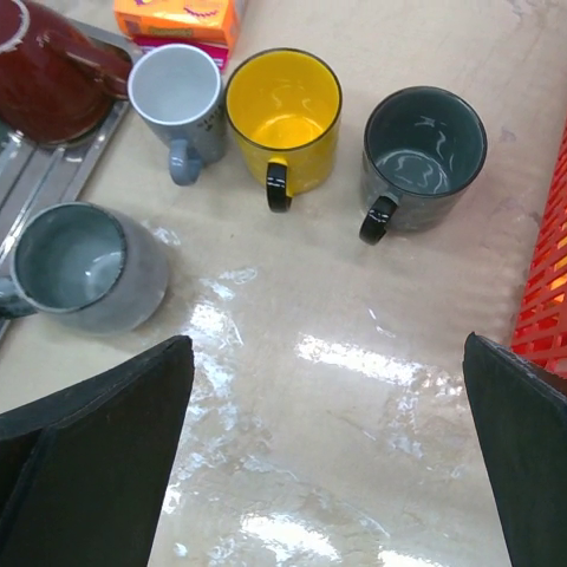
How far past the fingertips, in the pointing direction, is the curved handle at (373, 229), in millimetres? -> 167
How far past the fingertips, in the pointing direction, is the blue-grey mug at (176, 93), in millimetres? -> 257
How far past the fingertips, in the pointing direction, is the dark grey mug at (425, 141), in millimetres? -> 269
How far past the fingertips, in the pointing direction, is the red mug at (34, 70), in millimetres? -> 288
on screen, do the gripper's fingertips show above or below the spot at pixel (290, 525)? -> above
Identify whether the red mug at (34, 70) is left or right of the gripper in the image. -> left
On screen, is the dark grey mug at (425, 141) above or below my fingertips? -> above
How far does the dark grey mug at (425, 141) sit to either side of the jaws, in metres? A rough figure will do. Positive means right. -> +0.08
